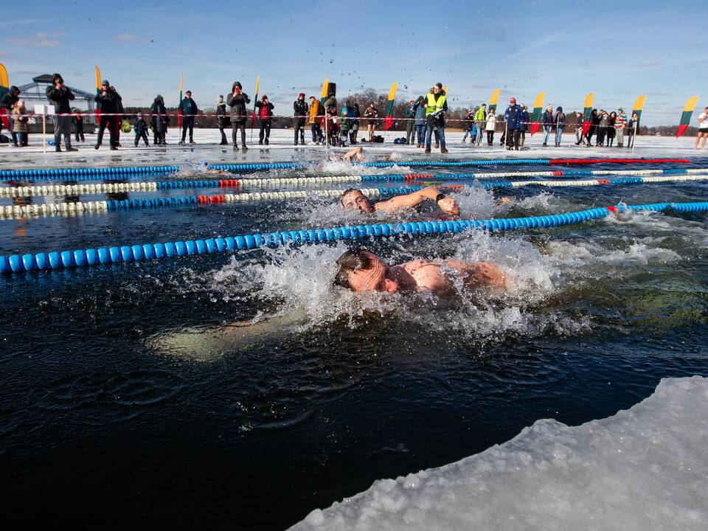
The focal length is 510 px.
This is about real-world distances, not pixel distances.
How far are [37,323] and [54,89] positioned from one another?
35.7 feet

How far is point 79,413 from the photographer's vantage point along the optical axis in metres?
2.28

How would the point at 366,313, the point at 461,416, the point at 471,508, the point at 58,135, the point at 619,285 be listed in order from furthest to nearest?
the point at 58,135
the point at 619,285
the point at 366,313
the point at 461,416
the point at 471,508

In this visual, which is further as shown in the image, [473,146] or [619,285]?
[473,146]

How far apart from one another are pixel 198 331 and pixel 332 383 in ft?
3.54

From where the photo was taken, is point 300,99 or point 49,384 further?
point 300,99

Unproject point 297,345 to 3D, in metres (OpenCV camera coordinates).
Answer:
(-0.33, 0.47, 3.01)

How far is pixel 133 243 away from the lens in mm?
5404

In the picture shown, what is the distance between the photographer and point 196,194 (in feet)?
27.3

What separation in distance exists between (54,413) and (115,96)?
13.3 meters

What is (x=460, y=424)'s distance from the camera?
2.23 m

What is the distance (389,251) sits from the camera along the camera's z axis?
543 centimetres

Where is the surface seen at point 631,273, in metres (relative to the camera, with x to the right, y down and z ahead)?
(2.45, 0.07, 4.51)

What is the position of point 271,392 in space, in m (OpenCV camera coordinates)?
(-0.40, 0.62, 2.48)

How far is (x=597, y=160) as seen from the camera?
15435 millimetres

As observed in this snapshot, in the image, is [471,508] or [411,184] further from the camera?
[411,184]

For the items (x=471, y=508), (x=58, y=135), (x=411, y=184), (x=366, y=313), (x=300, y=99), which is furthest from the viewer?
(x=300, y=99)

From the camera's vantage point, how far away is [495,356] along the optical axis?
2.91 m

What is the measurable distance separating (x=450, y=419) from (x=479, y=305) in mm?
1543

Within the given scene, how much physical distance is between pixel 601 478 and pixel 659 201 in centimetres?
815

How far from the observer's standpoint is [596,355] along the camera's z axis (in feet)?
9.62

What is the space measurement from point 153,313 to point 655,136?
49.4 metres

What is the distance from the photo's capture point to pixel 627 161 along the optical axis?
1560cm
